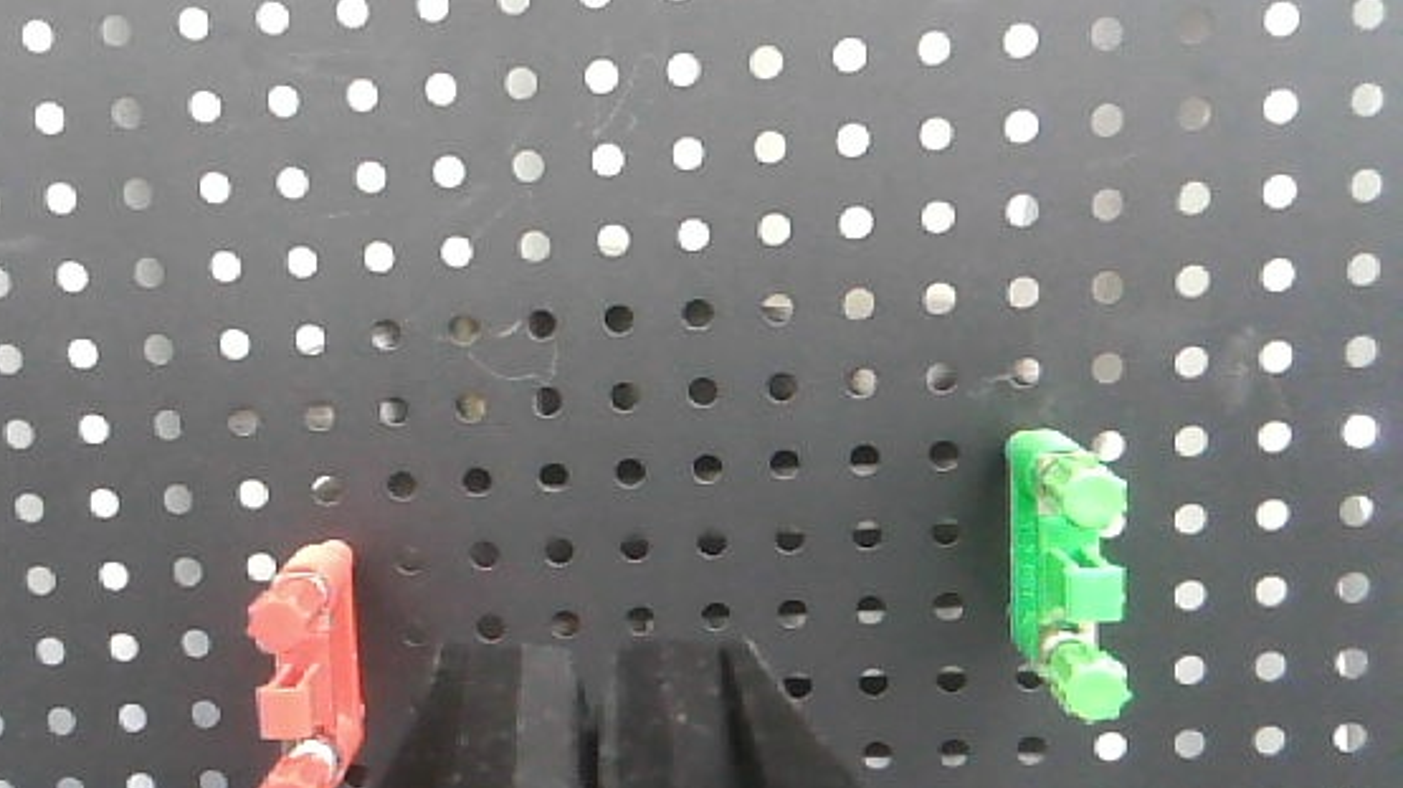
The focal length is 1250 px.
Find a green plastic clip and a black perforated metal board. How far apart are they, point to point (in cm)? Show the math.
Green plastic clip: at (1069, 576), depth ~ 23.1 cm
Black perforated metal board: at (796, 343), depth ~ 25.7 cm
Difference in the image plane ~ 6.4 cm
Depth difference = 25.7 - 23.1 = 2.6 cm
Distance = sqrt(difference in the image plane**2 + depth difference**2) = sqrt(6.4**2 + 2.6**2) = 6.9 cm
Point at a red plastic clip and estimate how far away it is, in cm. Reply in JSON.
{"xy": [305, 690], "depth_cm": 23.6}
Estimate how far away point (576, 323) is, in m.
0.26
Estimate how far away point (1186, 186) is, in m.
0.25
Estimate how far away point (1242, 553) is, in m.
0.26
